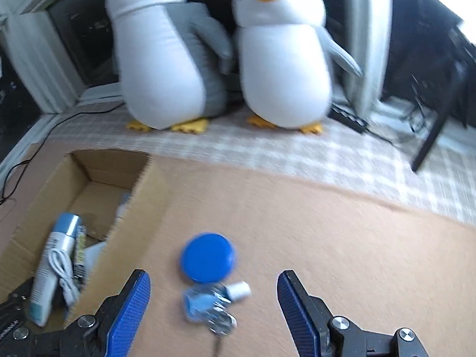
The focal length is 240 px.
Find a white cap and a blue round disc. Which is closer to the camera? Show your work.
White cap: pixel (238, 291), depth ≈ 19.7 cm
Blue round disc: pixel (208, 258), depth ≈ 21.9 cm
Compare the depths: 19.7 < 21.9
Answer: white cap
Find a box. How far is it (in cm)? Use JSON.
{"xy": [137, 221], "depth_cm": 22.2}
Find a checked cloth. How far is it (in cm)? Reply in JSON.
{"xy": [349, 158], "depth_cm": 26.3}
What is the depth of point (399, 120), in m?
0.276
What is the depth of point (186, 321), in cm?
20.2
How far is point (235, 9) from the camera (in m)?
0.214
